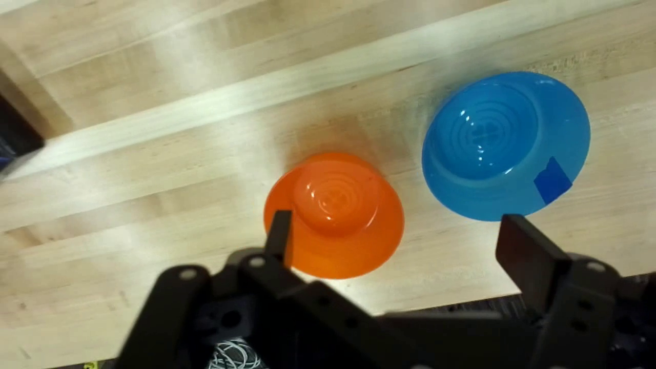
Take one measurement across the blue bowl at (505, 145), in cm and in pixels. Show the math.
Real size ≈ 13.4 cm
Edges: (422, 163), (590, 128)
Size in pixels = √((590 - 422)² + (163 - 128)²) = 172 px
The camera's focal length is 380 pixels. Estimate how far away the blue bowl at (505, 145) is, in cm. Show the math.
Distance from the camera = focal length × real size / size in pixels = 380 × 13.4 / 172 = 29.6 cm
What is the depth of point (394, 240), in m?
0.34
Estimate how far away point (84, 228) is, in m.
0.40
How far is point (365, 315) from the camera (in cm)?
8.6
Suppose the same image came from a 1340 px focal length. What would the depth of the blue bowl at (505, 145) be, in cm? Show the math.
Distance from the camera = focal length × real size / size in pixels = 1340 × 13.4 / 172 = 104.4 cm
